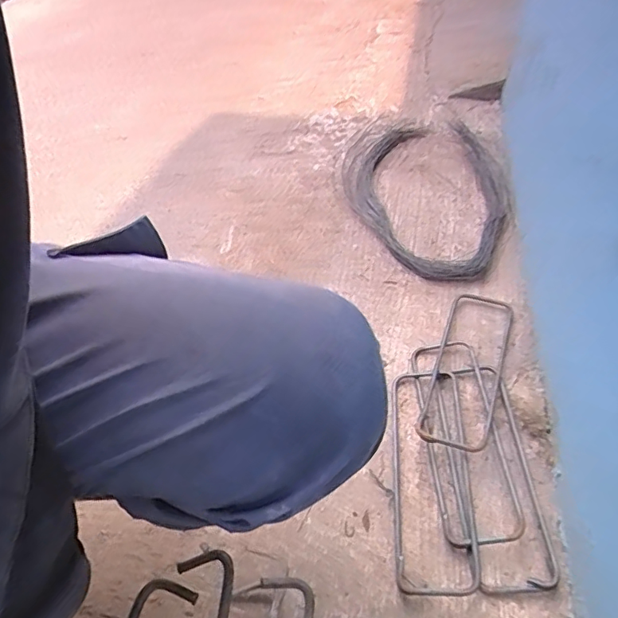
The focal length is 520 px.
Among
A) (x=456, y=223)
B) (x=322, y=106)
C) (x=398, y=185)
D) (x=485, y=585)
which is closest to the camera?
(x=485, y=585)

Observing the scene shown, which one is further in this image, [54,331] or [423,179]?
[423,179]

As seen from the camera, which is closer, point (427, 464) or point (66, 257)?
point (66, 257)

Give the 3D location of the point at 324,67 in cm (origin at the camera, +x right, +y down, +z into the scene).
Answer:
(3.5, -54.6, 118.1)

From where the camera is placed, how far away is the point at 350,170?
0.924 m

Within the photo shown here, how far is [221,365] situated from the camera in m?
0.275

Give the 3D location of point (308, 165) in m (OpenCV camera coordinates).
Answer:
(-0.001, -0.263, 0.957)

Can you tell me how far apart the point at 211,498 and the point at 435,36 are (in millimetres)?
1234

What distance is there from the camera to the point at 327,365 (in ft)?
0.913

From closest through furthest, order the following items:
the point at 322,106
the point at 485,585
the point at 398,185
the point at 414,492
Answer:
the point at 485,585
the point at 414,492
the point at 398,185
the point at 322,106

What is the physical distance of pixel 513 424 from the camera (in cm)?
55.1

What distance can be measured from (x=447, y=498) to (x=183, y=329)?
35.9 centimetres

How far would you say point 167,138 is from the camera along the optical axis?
1.039 metres

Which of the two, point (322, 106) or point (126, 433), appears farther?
point (322, 106)

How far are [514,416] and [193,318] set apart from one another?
15.85 inches

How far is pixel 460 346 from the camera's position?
635mm

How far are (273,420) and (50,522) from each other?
13.1 centimetres

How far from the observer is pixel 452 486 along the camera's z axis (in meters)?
0.524

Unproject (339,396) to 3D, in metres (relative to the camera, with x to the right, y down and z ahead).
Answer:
(0.016, 0.046, 0.278)

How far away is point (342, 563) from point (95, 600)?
0.233m

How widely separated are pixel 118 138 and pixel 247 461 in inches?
37.39

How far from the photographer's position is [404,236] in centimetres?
79.6

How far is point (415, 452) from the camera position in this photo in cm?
55.5
